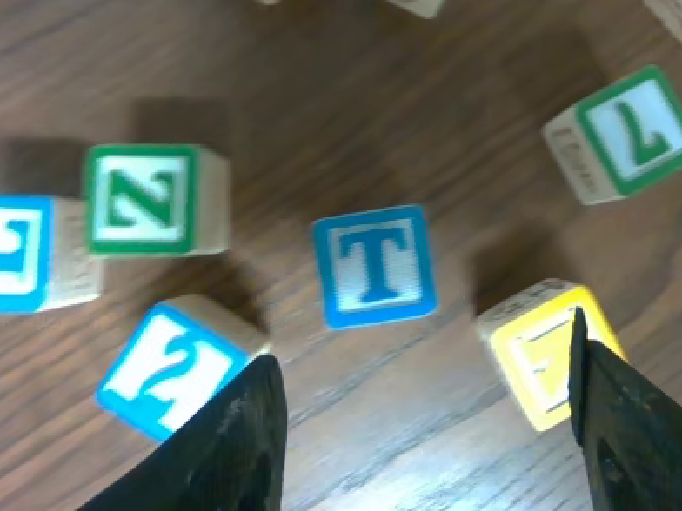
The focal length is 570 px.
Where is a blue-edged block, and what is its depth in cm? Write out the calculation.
Position in the image: (371, 244)
Edges: (320, 275), (430, 259)
Size in pixels = sqrt((430 - 320)^2 + (275 - 259)^2) = 111 px
True size ≈ 3.0 cm
Depth = focal length * true size / size in pixels = 570 * 3.0 / 111 = 15.4 cm
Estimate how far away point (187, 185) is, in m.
0.150
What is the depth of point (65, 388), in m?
0.173
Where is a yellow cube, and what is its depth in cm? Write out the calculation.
Position in the image: (524, 327)
Edges: (505, 376), (605, 321)
Size in pixels = sqrt((605 - 505)^2 + (376 - 321)^2) = 114 px
True size ≈ 3.1 cm
Depth = focal length * true size / size in pixels = 570 * 3.1 / 114 = 15.5 cm
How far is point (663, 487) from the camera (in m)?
0.065
